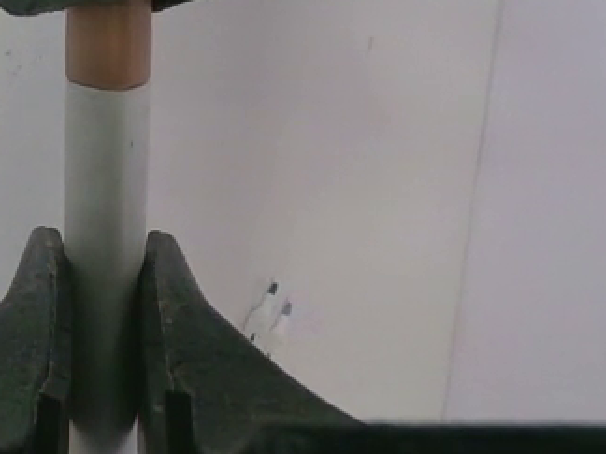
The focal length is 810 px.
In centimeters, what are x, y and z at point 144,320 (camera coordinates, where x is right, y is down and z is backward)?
(-2.3, 1.3, -11.5)

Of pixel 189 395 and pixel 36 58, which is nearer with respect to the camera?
pixel 189 395

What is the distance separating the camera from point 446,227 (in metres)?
0.631

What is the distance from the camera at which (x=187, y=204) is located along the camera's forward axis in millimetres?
393

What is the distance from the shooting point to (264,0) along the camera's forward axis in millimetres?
415

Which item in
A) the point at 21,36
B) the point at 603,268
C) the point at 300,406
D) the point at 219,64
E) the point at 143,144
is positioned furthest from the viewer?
the point at 603,268

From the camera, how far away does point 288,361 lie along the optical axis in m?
0.489

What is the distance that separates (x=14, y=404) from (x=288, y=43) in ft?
1.262

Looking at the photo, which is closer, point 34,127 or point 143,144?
point 143,144

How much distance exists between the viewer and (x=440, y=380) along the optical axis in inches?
26.17

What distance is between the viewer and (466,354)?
2.222 feet

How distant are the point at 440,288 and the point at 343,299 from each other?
0.440 ft

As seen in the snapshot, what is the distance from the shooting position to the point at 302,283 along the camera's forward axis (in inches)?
19.12

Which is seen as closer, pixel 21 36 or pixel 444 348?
pixel 21 36

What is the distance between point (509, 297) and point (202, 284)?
0.317 m

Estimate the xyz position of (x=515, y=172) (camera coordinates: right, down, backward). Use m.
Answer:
(0.153, -0.042, -0.650)

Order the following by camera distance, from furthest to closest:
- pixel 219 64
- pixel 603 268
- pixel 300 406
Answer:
pixel 603 268 → pixel 219 64 → pixel 300 406

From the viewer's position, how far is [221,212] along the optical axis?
41.5 cm

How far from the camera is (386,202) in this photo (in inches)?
21.77

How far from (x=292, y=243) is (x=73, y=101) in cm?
36.3

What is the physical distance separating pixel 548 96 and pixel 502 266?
131 mm

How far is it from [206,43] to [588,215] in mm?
348

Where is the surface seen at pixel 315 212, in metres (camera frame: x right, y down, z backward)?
(0.005, -0.009, -0.486)
